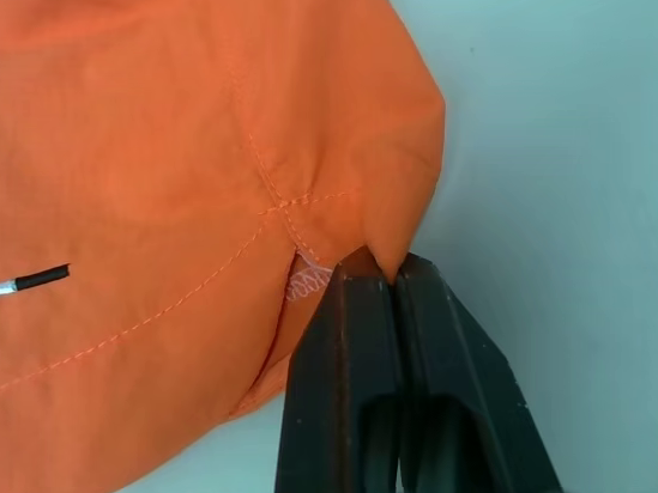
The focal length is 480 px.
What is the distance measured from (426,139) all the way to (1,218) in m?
0.104

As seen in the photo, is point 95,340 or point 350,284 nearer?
point 350,284

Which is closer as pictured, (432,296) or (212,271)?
(432,296)

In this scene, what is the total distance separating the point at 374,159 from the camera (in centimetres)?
9.3

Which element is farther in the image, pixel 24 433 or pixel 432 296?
pixel 24 433

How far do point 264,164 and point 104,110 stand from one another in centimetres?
4.7

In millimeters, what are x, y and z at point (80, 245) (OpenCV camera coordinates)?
(-59, 0, 113)

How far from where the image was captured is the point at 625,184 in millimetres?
97

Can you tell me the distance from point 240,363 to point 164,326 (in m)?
0.020

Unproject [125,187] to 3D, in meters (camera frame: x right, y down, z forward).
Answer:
(-0.048, -0.014, 0.112)

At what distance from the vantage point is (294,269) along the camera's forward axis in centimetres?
10.2

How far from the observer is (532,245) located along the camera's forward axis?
3.83 inches

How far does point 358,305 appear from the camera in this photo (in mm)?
72

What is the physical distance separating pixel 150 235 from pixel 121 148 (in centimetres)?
2.4

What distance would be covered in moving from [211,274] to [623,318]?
8.6cm

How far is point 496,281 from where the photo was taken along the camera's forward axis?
0.321 feet

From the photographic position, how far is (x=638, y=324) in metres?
0.093

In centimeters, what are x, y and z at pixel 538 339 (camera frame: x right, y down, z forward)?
(4.2, 1.9, 9.6)

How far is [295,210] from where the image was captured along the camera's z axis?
0.332 ft

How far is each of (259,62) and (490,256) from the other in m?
0.065

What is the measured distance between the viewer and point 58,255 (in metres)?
0.113
